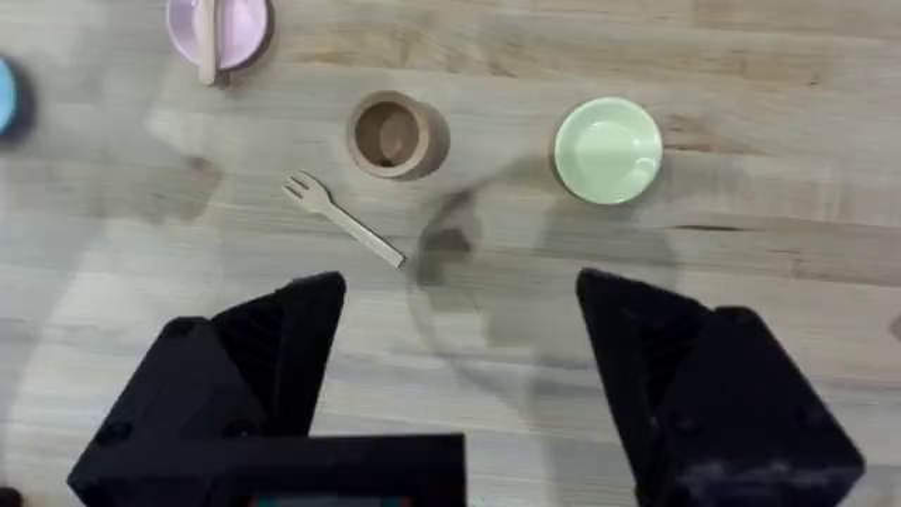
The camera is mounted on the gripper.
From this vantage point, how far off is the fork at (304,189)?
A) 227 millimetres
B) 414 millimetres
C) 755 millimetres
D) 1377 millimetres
B
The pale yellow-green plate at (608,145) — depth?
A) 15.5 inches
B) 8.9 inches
A
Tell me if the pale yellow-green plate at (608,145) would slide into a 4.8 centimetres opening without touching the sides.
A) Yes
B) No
B
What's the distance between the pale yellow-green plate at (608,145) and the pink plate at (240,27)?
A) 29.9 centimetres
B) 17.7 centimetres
A
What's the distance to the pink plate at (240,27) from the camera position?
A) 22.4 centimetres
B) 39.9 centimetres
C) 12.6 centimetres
B
